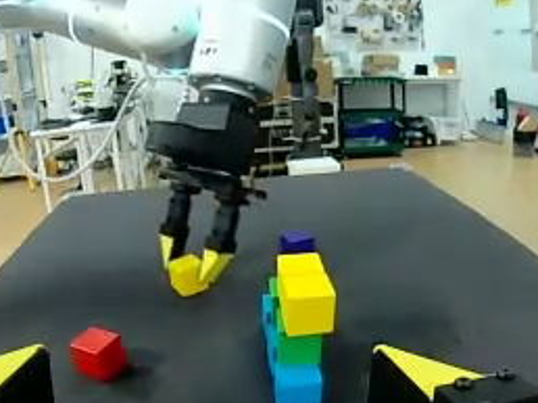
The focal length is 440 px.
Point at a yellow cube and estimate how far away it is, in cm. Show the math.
Pixel: (307, 297)
Edges: (278, 303), (334, 303)
Size in pixels = 334 - 278 = 56 px
Physical size ≈ 3.5 cm
Depth = focal length × physical size / size in pixels = 440 × 3.5 / 56 = 27.5 cm
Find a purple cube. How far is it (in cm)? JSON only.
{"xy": [299, 243], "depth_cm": 48.8}
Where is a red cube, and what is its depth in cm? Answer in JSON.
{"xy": [99, 353], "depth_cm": 31.6}
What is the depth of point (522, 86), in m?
3.890
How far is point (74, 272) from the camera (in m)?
0.517
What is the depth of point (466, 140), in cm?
432.8
